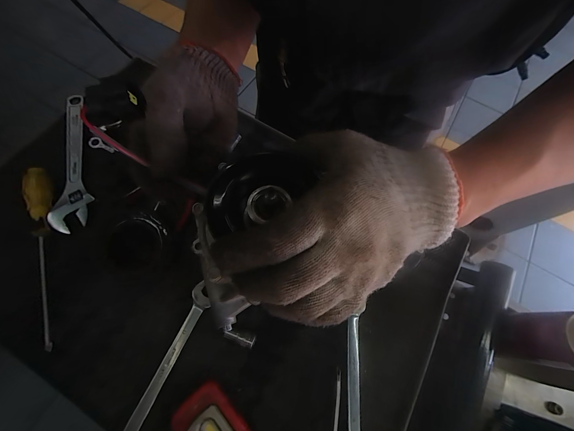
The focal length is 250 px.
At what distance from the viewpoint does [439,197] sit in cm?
16.4

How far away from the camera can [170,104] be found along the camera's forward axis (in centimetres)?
21.2

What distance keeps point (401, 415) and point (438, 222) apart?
0.892 ft

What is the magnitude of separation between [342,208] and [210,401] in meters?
0.269

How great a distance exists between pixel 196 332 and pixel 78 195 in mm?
264

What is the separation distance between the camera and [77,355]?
11.85 inches

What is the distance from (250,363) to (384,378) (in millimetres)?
167

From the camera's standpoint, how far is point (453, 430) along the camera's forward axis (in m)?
0.329

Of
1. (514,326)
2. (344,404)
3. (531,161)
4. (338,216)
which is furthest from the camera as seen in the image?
(514,326)

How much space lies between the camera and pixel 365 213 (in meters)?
0.145

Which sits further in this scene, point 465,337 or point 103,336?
point 465,337

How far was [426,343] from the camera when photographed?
12.97 inches

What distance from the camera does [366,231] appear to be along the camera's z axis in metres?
0.144

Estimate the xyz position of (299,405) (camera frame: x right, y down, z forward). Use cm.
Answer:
(1.5, 22.5, 30.1)

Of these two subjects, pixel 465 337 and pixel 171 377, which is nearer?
pixel 171 377

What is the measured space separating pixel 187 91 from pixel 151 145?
0.055 meters

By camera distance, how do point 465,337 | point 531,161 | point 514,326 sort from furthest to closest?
point 465,337 → point 514,326 → point 531,161

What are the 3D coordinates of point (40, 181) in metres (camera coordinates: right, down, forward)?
(-0.357, -0.049, 0.368)

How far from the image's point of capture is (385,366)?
318 mm

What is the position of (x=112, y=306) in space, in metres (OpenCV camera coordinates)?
(-0.220, 0.115, 0.320)

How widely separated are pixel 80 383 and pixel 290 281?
323 mm

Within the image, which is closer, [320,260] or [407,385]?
[320,260]

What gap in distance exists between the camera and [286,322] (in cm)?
33.4
